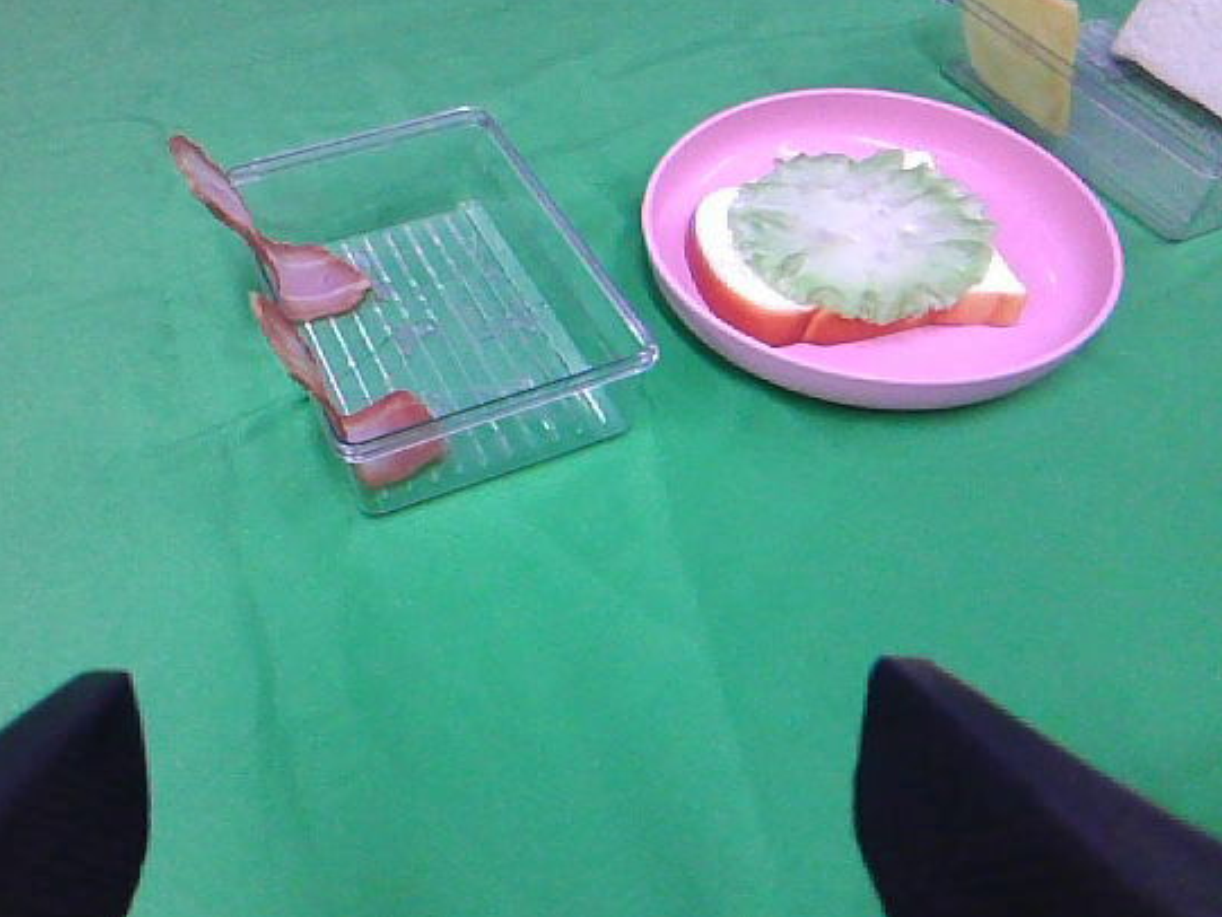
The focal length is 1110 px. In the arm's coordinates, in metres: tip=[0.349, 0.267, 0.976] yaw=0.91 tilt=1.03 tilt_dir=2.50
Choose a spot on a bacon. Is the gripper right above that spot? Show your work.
Bacon: pixel (317, 285)
Going straight down, the gripper lands: below the picture
Offset right in the picture ≈ -0.088 m
Offset up in the picture ≈ 0.340 m
Picture right, in the arm's axes = (cos(yaw), sin(yaw)) = (cos(0.91), sin(0.91)) = (0.614, 0.790)
Picture up, in the arm's axes = (-sin(yaw), cos(yaw)) = (-0.790, 0.614)
Move = offset right × picture right + offset up × picture up = -0.088 × (0.614, 0.790) + 0.340 × (-0.790, 0.614) = (-0.323, 0.139) m
New position = tip + move = (0.349, 0.267) + (-0.323, 0.139) = (0.026, 0.406) m
Length of the move = √((-0.323)² + 0.139²) = 0.352 m
Lined up (within 0.02 m)? 0.352 ≥ 0.02, so no
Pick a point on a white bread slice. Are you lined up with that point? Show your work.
White bread slice: pixel (739, 297)
Going straight down, the gripper lands: below the picture
Offset right in the picture ≈ 0.105 m
Offset up in the picture ≈ 0.310 m
Picture right, in the arm's axes = (cos(yaw), sin(yaw)) = (cos(0.91), sin(0.91)) = (0.614, 0.790)
Picture up, in the arm's axes = (-sin(yaw), cos(yaw)) = (-0.790, 0.614)
Move = offset right × picture right + offset up × picture up = 0.105 × (0.614, 0.790) + 0.310 × (-0.790, 0.614) = (-0.180, 0.273) m
New position = tip + move = (0.349, 0.267) + (-0.180, 0.273) = (0.169, 0.540) m
Length of the move = √((-0.180)² + 0.273²) = 0.327 m
Lined up (within 0.02 m)? 0.327 ≥ 0.02, so no
